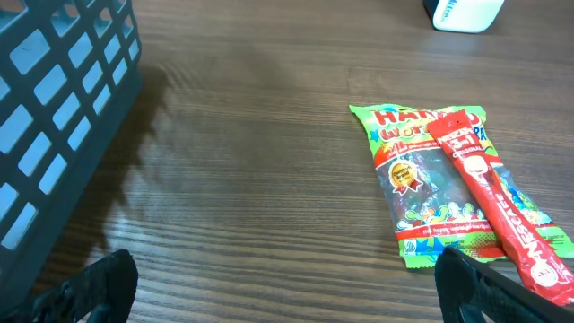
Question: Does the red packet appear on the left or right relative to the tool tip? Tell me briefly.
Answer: I'd say right.

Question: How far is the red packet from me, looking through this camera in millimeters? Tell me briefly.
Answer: 193 millimeters.

